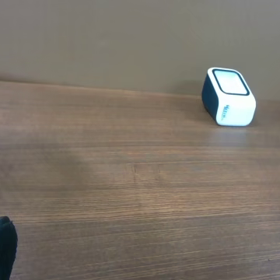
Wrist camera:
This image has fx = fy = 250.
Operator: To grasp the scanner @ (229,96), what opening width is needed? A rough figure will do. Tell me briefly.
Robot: About 11 centimetres across.
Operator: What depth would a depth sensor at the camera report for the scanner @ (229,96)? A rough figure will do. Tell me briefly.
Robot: Estimated at 51 centimetres.
